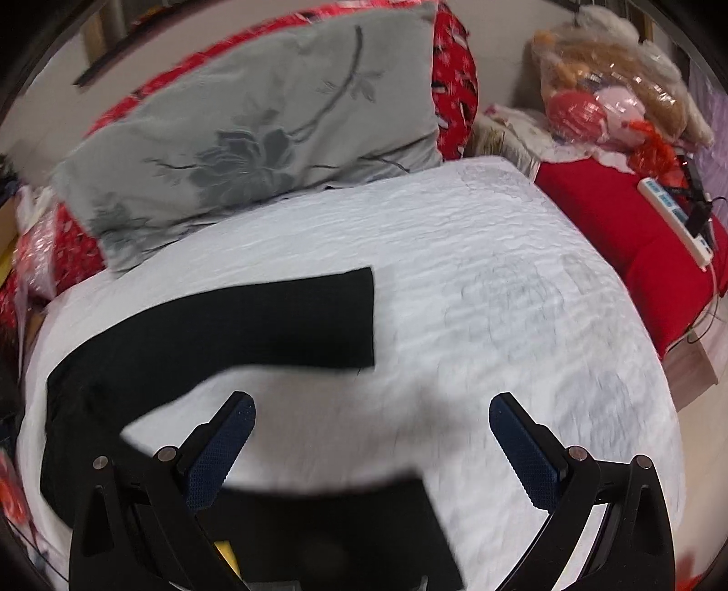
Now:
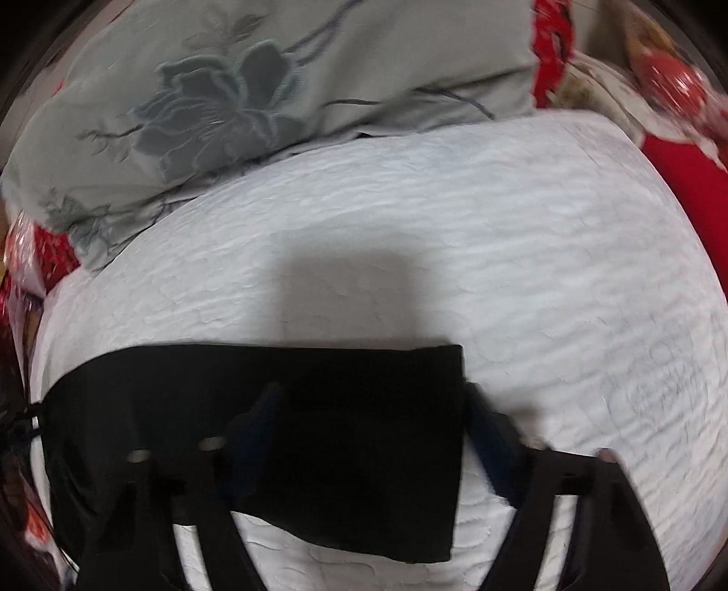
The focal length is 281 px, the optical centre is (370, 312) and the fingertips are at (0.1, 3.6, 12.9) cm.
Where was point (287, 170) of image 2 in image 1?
[282, 207]
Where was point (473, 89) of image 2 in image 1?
[394, 155]
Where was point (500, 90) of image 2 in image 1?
[411, 153]
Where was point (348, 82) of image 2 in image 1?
[321, 155]
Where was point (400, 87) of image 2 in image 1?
[350, 157]
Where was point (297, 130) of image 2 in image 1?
[289, 183]
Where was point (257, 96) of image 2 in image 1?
[270, 159]
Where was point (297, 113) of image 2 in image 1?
[291, 172]
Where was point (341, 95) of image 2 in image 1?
[317, 162]
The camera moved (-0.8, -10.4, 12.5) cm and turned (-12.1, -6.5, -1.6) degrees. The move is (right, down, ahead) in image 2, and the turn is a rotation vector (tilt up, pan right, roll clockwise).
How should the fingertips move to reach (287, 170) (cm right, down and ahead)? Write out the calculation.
Match in image 1: (282, 207)
Lens distortion: large, but it has little effect on this depth
With the camera's turn undone = (282, 207) rotated by (12.1, 6.5, 1.6) degrees = (312, 135)
Disparity in y = 135 - 170 = -35 px
Pixels from centre = 135 - 312 = -177 px
Depth = (focal length * move down - pixels from centre * move ahead) / disparity = (281 * (-10.4) - (-177) * 12.5) / (-35) = (-2922.4 - (-2212.5)) / (-35) = -709.9 / (-35) = 20.3 cm
Right of the camera ≈ -6.8 cm
Down from the camera ≈ -11.7 cm
Offset = (right, down, depth) - fingertips = (-6.8, -11.7, 20.3) - (0.1, 3.6, 12.9) = (-6.9, -15.3, 7.4) cm
Between the fingers? no
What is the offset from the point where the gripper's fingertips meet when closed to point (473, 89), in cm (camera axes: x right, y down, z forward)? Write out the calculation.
Match in image 1: (394, 155)
Lens distortion: too large to triangulate
Depth by eye ≈ 16.5 cm
Right of the camera ≈ 8.5 cm
Down from the camera ≈ -18.4 cm
Offset = (right, down, depth) - fingertips = (8.5, -18.4, 16.5) - (0.1, 3.6, 12.9) = (8.4, -22.0, 3.6) cm
Between the fingers? no
